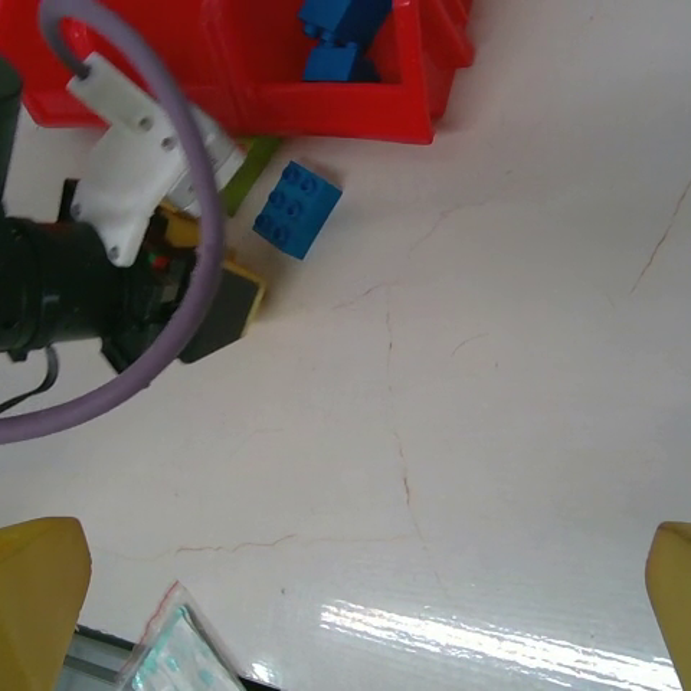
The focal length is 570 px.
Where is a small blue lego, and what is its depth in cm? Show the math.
Position in the image: (303, 197)
Edges: (275, 245), (316, 176)
Span in pixels = √((316 - 275)² + (245 - 176)²) = 80 px
Real span ≈ 4.6 cm
Depth = focal length × real span / span in pixels = 570 × 4.6 / 80 = 32.8 cm
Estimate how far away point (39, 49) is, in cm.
44.1
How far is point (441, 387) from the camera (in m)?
0.29
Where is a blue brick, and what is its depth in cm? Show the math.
Position in the image: (360, 25)
Edges: (304, 25), (380, 25)
Span in pixels = 380 - 304 = 76 px
Real span ≈ 4.3 cm
Depth = focal length × real span / span in pixels = 570 × 4.3 / 76 = 32.2 cm
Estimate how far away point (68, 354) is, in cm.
45.2
